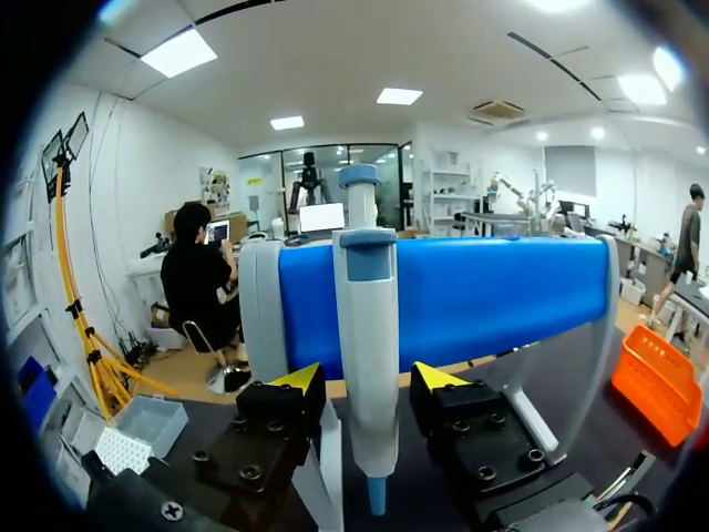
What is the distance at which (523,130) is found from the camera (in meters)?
3.196

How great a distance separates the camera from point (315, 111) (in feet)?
10.898

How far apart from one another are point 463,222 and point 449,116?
2264mm

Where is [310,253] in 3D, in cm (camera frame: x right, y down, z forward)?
(-2.6, -1.1, 11.0)

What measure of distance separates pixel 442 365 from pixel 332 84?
3530mm

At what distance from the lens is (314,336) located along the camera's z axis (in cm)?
10.9

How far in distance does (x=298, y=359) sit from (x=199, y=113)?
397.6 centimetres

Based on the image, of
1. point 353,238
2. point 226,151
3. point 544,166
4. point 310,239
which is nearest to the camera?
point 353,238

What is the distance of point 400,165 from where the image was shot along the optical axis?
5.383 m

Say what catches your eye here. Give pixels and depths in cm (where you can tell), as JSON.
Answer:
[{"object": "tip box", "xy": [123, 449]}, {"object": "blue stand", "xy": [487, 300], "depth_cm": 11.5}, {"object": "pipette", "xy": [368, 321], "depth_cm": 8.0}]

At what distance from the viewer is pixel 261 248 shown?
0.104 meters

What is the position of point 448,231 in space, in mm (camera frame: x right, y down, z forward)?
(1600, -901, 4342)

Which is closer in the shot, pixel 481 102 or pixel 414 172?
pixel 481 102

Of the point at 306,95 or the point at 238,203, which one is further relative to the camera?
the point at 238,203

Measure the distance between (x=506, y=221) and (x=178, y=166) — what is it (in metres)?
4.649

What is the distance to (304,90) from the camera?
7.960 feet

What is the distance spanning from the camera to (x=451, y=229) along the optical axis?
4.334 metres

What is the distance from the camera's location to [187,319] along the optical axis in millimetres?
956
